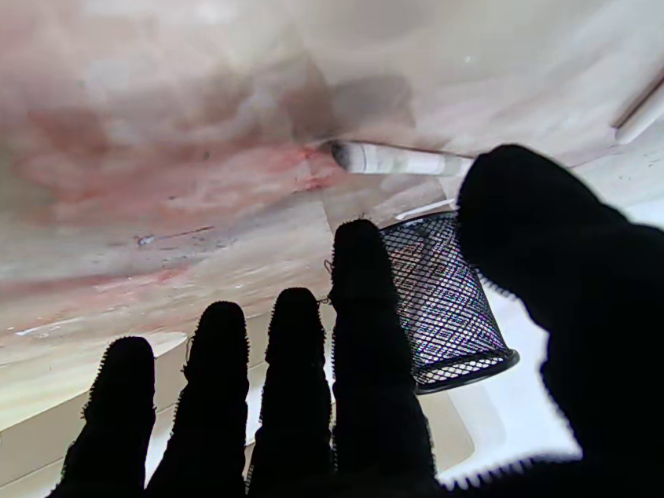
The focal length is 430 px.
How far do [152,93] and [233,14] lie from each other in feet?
0.074

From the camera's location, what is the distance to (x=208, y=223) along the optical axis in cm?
16.2

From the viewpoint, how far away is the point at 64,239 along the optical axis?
0.131 m

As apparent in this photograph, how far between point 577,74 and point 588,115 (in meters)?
0.052

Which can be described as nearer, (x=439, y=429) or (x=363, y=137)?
(x=363, y=137)

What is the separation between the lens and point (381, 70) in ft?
0.322

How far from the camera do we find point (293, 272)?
0.339 metres

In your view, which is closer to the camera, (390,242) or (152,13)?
(152,13)

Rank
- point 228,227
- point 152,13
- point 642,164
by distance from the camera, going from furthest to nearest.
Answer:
point 642,164 > point 228,227 > point 152,13

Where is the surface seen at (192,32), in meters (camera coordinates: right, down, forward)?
(-0.022, -0.035, 0.067)

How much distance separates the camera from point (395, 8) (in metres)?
0.079

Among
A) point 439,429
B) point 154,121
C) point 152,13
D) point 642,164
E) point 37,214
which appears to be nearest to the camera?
point 152,13

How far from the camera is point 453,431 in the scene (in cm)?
55.7

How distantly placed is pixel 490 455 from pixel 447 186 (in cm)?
45.2

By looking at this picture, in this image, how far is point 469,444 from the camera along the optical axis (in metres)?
0.553

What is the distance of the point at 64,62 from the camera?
64mm

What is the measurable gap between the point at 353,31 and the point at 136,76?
41 mm

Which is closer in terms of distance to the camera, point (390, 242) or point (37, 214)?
point (37, 214)

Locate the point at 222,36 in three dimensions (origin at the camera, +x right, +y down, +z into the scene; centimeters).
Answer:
(-1.8, -3.6, 7.1)

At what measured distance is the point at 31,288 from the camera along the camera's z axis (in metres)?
0.168

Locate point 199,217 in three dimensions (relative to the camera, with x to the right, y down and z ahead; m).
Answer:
(-0.048, -0.011, 0.153)

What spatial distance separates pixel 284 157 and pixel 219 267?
0.438ft
